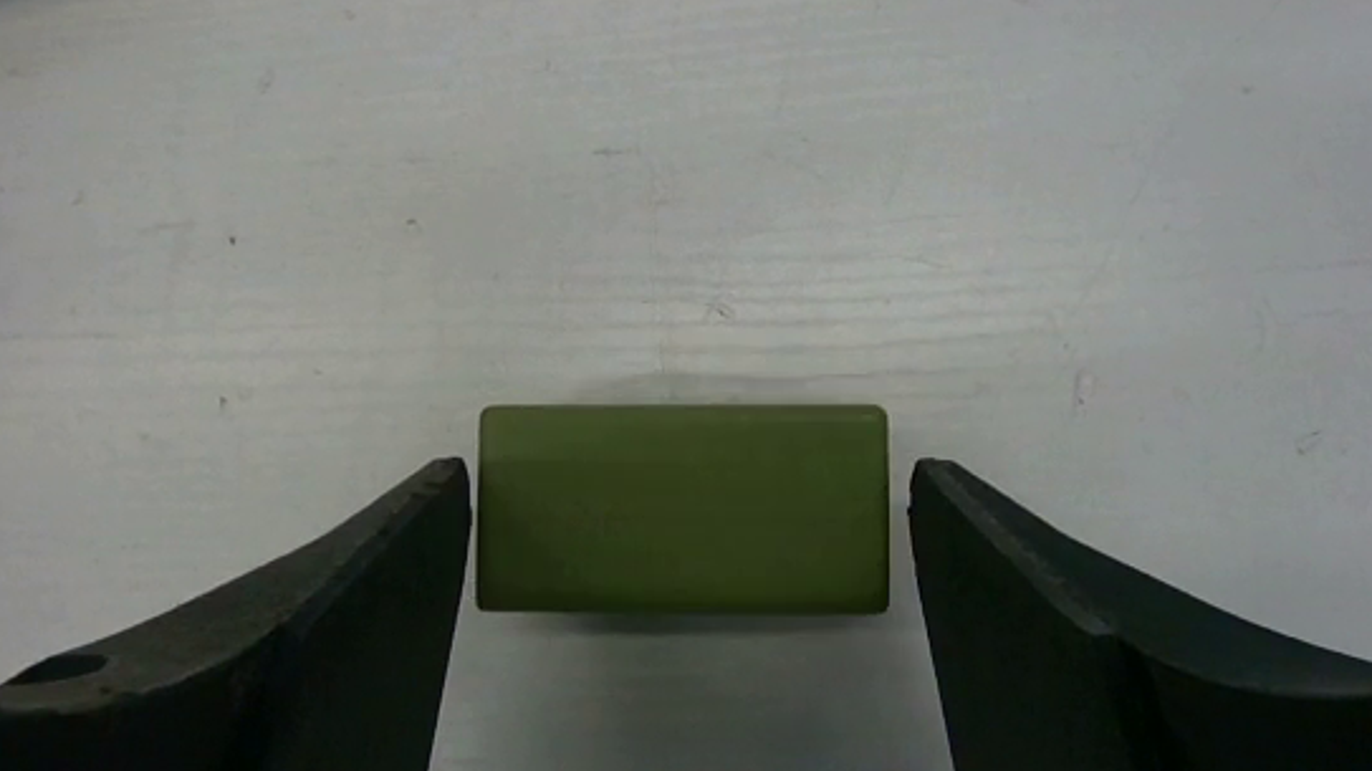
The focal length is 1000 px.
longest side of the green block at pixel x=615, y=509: 5.9 centimeters
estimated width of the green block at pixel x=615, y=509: 2.9 centimeters
